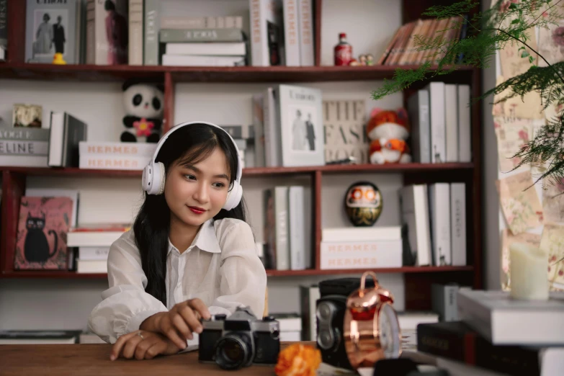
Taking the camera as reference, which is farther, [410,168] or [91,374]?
[410,168]

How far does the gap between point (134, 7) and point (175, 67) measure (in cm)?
31

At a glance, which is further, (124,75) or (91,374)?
(124,75)

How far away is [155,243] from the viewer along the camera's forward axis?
1.28 metres

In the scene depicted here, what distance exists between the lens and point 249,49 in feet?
7.30

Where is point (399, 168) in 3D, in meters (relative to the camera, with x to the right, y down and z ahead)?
(0.47, -0.08, 2.07)

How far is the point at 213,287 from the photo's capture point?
130 cm

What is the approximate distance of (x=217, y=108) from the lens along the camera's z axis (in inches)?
91.2

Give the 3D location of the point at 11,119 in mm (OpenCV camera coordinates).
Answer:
(-1173, -295, 2238)

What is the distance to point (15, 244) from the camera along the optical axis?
2047mm

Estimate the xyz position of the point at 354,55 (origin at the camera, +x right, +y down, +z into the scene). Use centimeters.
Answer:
(33, -60, 234)

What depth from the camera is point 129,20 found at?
6.83 feet

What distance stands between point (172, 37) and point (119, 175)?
0.59m

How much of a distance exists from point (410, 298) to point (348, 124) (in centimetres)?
82

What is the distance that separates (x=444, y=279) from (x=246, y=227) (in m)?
1.28

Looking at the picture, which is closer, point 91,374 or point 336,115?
point 91,374

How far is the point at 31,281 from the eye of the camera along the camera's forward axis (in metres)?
2.21

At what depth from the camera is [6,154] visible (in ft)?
6.67

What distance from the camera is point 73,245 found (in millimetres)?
2016

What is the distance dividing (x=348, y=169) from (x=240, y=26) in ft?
2.43

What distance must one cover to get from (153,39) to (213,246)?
112cm
